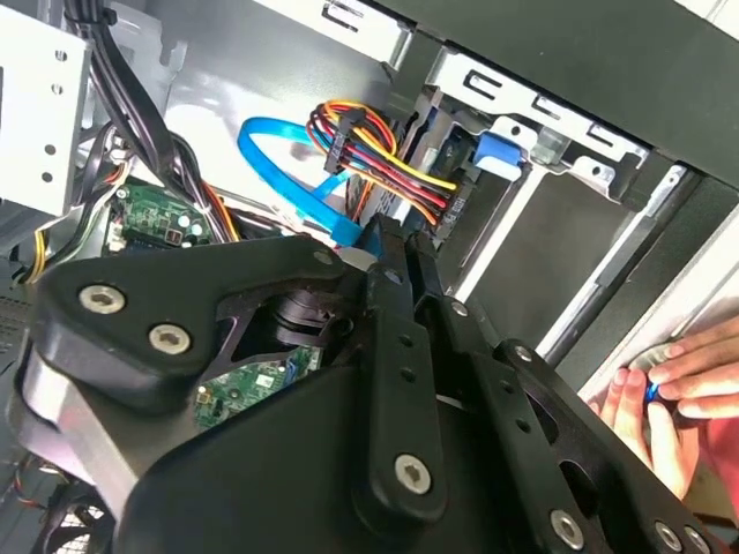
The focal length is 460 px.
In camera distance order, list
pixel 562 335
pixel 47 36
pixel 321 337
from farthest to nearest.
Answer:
1. pixel 562 335
2. pixel 47 36
3. pixel 321 337

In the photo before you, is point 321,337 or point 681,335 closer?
point 321,337

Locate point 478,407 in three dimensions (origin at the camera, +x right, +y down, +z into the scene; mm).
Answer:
(22, 26, 89)

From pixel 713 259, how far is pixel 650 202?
0.288 meters

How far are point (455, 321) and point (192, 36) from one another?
0.258 meters

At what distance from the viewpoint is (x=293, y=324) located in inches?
4.30

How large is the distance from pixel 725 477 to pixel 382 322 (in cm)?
75.2

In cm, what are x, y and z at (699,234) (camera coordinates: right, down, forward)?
(12.2, -1.5, 16.6)

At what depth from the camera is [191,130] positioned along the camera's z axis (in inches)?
12.01

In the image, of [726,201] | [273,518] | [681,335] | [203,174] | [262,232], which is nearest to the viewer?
[273,518]

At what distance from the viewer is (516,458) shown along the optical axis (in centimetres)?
7.4

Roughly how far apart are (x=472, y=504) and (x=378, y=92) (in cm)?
27.7

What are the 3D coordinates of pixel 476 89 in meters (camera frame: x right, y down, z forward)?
(0.034, -0.058, 0.143)

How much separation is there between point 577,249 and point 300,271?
0.163m

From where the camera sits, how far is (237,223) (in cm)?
26.9

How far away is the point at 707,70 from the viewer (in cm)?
14.0

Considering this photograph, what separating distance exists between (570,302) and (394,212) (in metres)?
0.081

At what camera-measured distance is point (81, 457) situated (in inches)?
2.59

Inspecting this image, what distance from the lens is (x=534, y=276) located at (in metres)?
0.250

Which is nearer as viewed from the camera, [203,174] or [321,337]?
[321,337]

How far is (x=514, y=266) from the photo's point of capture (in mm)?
277

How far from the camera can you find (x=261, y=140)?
0.311 metres

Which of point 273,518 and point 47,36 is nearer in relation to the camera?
point 273,518
